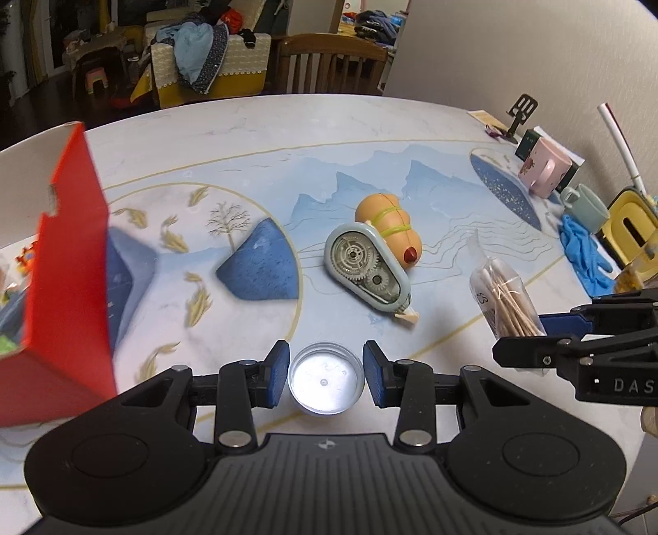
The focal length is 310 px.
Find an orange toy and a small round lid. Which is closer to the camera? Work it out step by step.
Orange toy: pixel (391, 229), depth ~ 25.5 cm
Small round lid: pixel (326, 384), depth ~ 14.7 cm
Depths: 14.7 < 25.5
Answer: small round lid
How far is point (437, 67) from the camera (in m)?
0.823
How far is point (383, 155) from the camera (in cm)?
40.9
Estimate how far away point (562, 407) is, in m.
0.226
